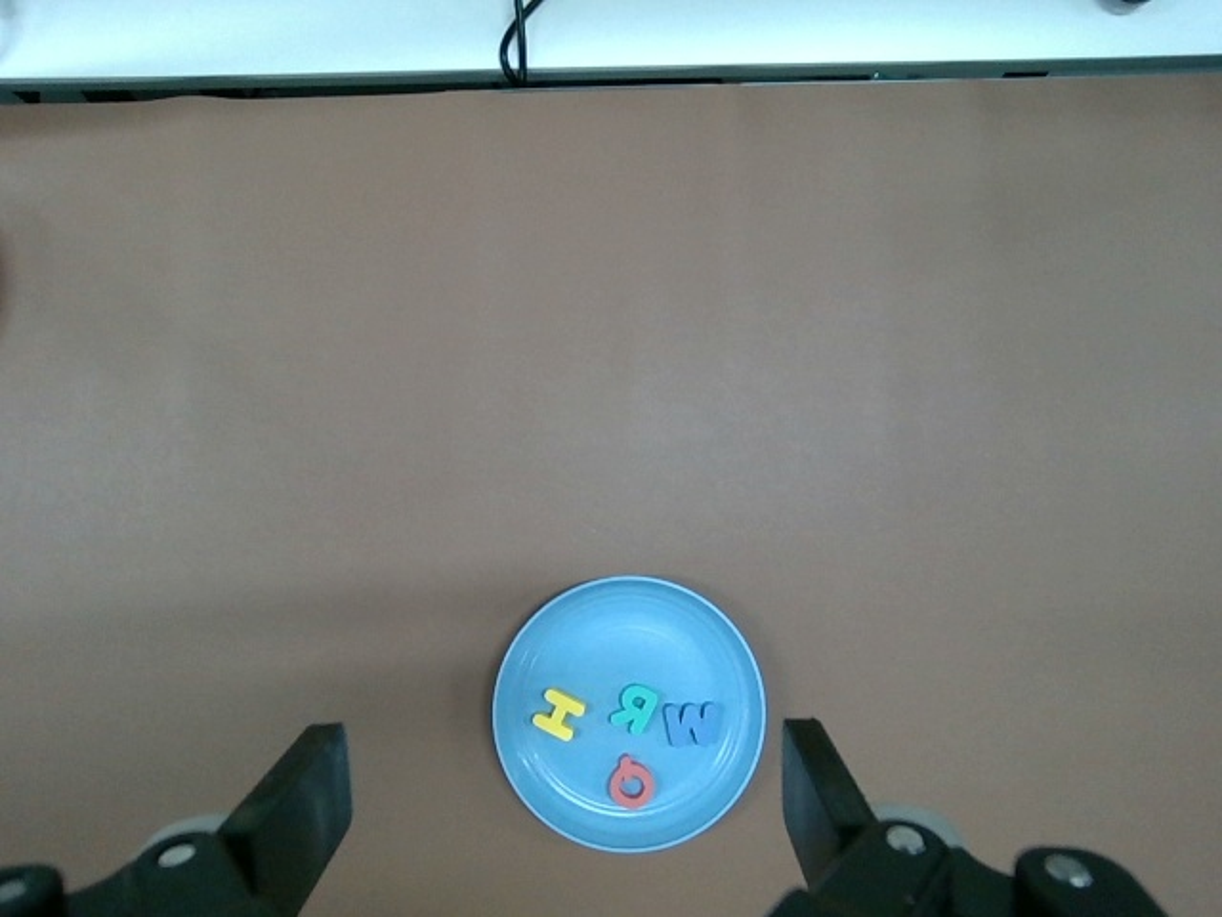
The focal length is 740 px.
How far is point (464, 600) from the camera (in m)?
0.560
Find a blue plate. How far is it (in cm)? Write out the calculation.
Pixel: (722, 660)
Opposite edges: (629, 577), (629, 853)
Size in the image = 853 − 577 = 276 px
Real size ≈ 19.6 cm
Distance from the camera = focal length × real size ÷ size in the image = 740 × 19.6 ÷ 276 = 52.6 cm
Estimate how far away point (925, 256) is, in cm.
58.3
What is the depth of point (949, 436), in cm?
57.3
